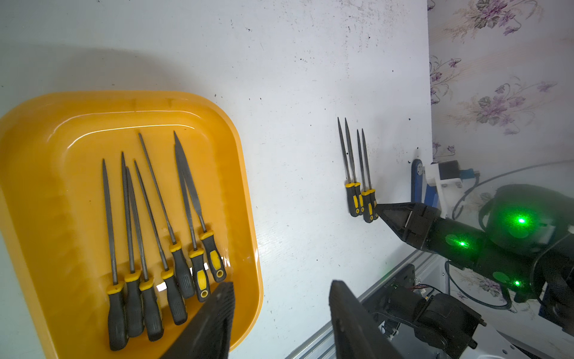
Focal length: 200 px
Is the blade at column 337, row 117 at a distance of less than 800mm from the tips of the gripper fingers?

yes

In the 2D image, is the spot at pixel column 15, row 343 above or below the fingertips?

below

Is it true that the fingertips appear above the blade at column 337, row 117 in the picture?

no

